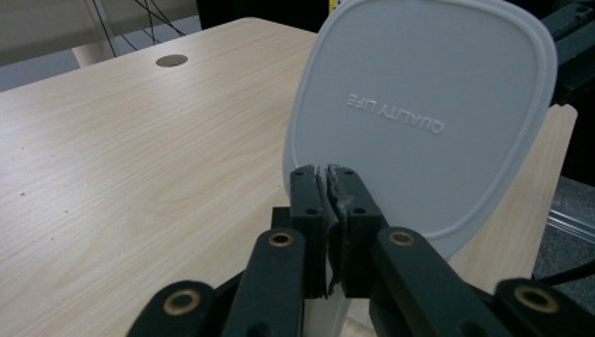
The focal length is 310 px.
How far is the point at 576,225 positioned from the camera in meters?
1.06

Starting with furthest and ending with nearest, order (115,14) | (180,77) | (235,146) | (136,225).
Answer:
(115,14) > (180,77) > (235,146) > (136,225)

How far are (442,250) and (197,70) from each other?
43.5 centimetres

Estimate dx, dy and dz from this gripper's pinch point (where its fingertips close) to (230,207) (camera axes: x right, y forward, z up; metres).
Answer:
(-0.065, 0.141, -0.025)

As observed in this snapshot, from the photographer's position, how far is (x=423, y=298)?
0.05 meters

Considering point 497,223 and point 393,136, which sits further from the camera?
point 497,223

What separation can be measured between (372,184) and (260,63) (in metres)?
0.41

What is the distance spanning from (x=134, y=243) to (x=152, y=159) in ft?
0.32

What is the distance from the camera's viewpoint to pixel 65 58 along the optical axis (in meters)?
1.30

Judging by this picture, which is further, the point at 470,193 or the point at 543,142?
the point at 543,142

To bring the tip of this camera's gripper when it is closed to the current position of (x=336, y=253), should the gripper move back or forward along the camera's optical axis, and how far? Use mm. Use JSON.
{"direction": "back", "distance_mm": 28}

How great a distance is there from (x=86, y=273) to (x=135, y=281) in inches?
1.44

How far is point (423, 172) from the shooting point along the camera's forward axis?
0.10 metres

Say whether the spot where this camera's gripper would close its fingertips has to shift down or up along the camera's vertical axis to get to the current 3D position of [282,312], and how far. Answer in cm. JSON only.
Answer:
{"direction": "down", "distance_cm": 1.7}

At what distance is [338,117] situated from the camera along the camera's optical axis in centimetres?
12.4

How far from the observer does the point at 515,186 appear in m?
0.28

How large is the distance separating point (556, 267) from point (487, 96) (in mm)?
1190

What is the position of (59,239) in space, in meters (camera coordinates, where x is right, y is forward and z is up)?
(-0.180, 0.228, -0.053)

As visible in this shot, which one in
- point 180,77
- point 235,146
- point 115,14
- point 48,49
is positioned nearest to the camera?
point 235,146

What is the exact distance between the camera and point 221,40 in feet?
1.80

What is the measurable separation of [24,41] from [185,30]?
641 mm

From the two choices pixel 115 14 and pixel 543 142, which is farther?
pixel 115 14

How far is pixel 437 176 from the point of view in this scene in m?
0.10

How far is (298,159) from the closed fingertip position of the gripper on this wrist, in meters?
0.03

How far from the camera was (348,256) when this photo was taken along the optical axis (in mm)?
80

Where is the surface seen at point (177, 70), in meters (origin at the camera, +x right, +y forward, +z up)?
(-0.178, 0.450, 0.145)

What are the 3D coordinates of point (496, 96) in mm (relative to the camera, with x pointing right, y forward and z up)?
(57, 87, 21)
